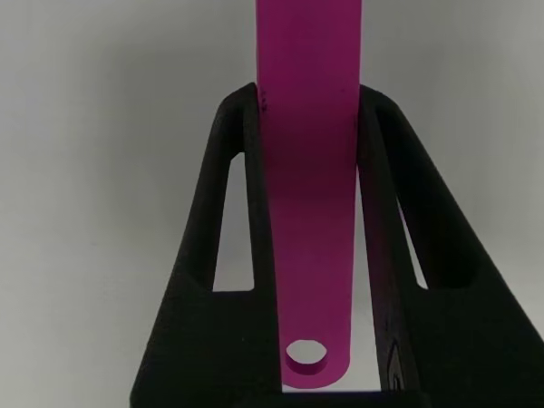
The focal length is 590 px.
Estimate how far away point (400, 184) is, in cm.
11.1
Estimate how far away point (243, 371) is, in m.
0.070
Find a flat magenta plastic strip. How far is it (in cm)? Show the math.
Pixel: (309, 81)
Opposite edges: (258, 98), (358, 98)
Apparent size = 358 - 258 = 100 px
Physical size: about 2.0 cm
Distance = focal length * physical size / apparent size = 590 * 2.0 / 100 = 11.8 cm
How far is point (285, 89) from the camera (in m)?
0.119
